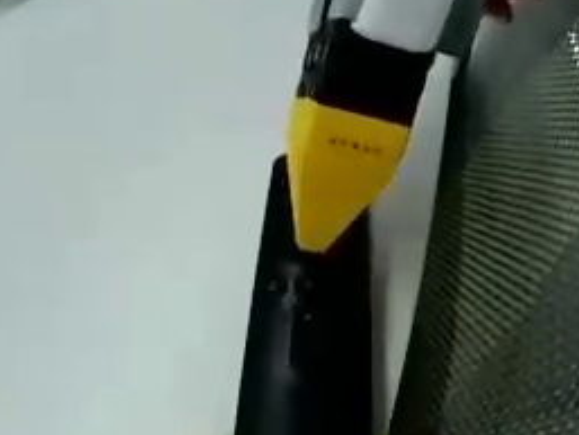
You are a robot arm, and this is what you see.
(1) Can you tell how far point (113, 113) is from the camera (centimeters)?
Solution: Its depth is about 24.6 centimeters.
(2) Can you tell how far point (266, 404) is from the camera (centimeters)?
Solution: Its depth is about 11.3 centimeters.
(3) Can you tell how far point (316, 231) is from the camera (centimeters)?
Solution: Its depth is about 13.2 centimeters.
(4) Can you tell how far point (246, 16) is from the camera (centimeters)?
Solution: Its depth is about 32.1 centimeters.
(5) Can you tell how far point (465, 84) is from the camera (centimeters)?
Solution: Its depth is about 23.6 centimeters.
(6) Can you tell how far point (352, 111) is from the camera (centimeters)?
Solution: Its depth is about 11.1 centimeters.
